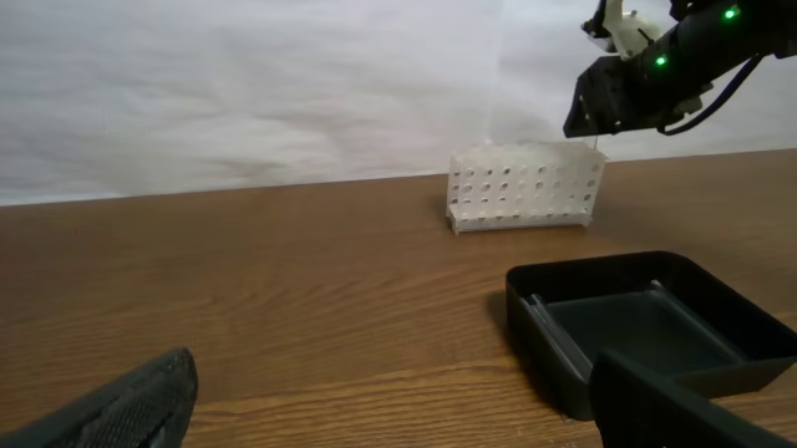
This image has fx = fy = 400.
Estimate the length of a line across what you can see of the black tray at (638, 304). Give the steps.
True span: about 18.8 cm
Opposite edges: (524, 346), (772, 317)
Span in the image = sqrt((772 - 524)^2 + (346 - 317)^2) = 250 px
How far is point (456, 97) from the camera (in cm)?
60.7
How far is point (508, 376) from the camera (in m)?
0.31
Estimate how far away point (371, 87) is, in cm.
57.9
